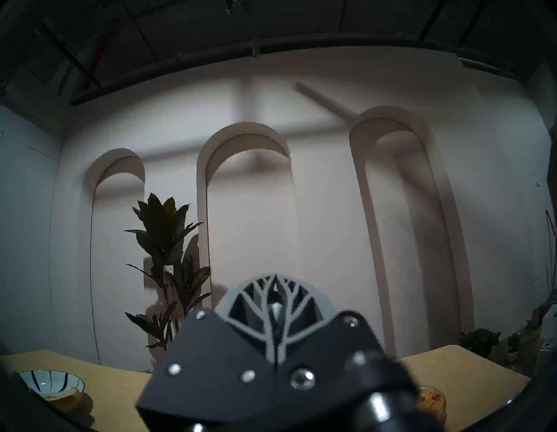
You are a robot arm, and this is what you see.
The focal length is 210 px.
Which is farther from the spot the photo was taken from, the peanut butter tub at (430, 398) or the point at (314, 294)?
peanut butter tub at (430, 398)
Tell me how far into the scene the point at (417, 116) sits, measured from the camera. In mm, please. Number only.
1706
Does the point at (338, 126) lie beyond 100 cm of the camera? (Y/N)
Y
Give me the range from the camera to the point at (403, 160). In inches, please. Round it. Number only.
72
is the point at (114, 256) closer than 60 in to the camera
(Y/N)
N
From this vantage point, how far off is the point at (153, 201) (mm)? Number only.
1338
